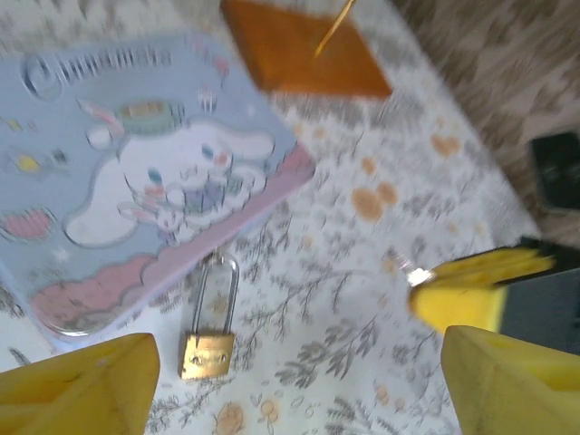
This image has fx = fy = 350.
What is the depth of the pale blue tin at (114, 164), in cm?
16.7
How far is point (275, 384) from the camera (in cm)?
23.6
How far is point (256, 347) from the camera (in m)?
0.241
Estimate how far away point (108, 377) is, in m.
0.072
